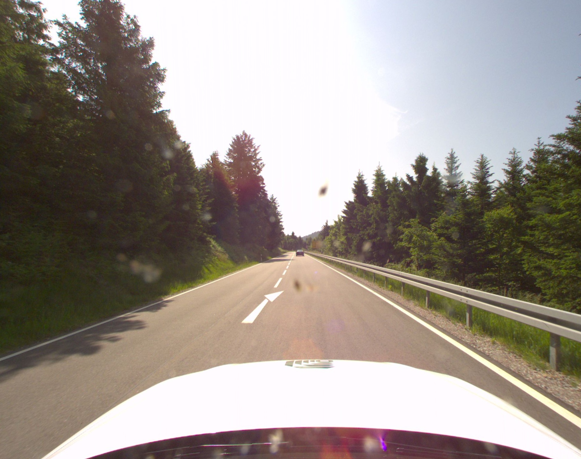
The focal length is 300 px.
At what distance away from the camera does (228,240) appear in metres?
47.3

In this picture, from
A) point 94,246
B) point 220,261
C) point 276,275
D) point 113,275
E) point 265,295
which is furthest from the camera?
point 220,261

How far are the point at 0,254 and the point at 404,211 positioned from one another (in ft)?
97.3

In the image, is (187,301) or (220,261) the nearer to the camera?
(187,301)

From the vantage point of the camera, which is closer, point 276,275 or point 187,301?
point 187,301

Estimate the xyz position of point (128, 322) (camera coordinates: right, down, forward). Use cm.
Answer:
(-371, 213, 688)

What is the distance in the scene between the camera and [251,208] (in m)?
56.3

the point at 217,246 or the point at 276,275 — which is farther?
the point at 217,246

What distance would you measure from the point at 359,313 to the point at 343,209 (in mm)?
40598

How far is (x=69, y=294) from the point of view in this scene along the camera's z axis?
9491 millimetres

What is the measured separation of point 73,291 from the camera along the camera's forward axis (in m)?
9.68

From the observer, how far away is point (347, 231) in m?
43.9

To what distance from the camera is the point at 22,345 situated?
5.68m

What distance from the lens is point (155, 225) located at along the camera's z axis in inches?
642

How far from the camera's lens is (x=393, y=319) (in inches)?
244

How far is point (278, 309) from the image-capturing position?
7.58 meters

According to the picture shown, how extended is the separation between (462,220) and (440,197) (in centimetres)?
1177

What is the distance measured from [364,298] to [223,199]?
36.8 m

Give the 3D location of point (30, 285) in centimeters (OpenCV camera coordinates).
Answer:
(-764, 166, 903)

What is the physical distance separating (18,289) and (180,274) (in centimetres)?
880

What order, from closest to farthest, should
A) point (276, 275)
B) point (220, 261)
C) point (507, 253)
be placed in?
1. point (276, 275)
2. point (507, 253)
3. point (220, 261)

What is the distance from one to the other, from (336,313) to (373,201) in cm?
3558

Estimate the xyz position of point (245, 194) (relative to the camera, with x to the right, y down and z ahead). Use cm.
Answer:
(-857, -663, 5896)
